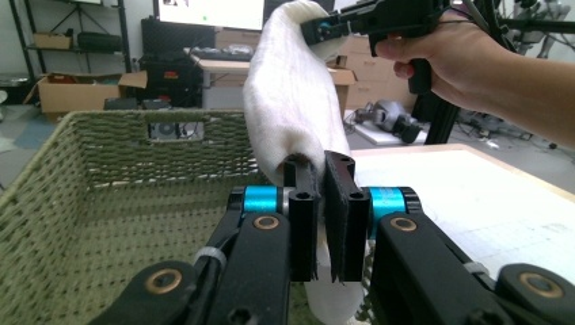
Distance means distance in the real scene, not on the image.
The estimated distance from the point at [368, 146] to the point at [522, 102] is 2.25 m.
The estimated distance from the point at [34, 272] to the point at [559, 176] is 3.32 m.
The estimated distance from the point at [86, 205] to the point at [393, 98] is 3.49 m.
